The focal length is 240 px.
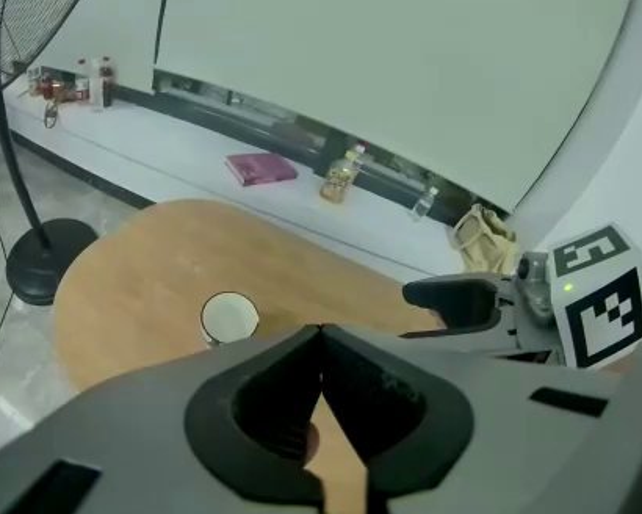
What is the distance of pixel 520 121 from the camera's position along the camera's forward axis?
660 millimetres

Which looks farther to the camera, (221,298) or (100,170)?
(100,170)

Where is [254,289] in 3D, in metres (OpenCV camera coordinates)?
(-0.129, 0.065, 0.458)

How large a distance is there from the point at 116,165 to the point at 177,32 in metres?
0.62

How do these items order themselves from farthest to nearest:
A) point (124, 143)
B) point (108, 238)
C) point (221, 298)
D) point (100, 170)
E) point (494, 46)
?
point (100, 170) > point (124, 143) > point (494, 46) > point (108, 238) > point (221, 298)

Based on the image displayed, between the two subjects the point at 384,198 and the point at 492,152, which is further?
the point at 384,198

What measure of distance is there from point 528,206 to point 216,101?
157.5cm

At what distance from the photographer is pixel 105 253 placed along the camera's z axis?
0.36m

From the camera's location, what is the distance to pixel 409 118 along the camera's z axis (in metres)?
0.73

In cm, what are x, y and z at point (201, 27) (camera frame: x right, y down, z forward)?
(-43.9, -80.3, 54.9)

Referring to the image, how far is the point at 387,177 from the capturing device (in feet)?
3.59

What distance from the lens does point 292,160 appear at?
993 mm

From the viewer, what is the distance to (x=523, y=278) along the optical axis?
159 mm

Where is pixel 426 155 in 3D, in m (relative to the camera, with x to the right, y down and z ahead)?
(0.416, -0.383, 0.821)

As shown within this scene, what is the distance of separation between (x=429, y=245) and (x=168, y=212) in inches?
37.14

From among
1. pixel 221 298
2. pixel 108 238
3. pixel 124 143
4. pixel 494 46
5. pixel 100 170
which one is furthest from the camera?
pixel 100 170

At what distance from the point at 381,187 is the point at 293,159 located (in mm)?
431

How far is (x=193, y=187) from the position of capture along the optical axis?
806 millimetres

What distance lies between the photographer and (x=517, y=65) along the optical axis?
52.1cm

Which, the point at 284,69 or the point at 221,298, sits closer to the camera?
the point at 221,298

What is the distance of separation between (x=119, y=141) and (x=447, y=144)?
4.294 ft

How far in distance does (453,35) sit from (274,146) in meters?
0.83

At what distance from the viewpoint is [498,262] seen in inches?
33.46
